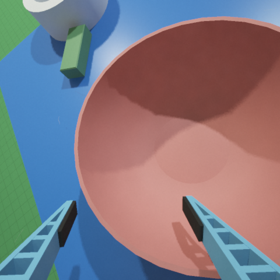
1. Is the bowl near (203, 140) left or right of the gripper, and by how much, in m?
Measured sideways from the fingers, the position of the bowl near (203, 140) is 0.064m right.
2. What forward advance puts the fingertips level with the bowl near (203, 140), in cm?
Projected onto the approach axis, the distance from the fingertips to the bowl near (203, 140) comes to 5.0cm.
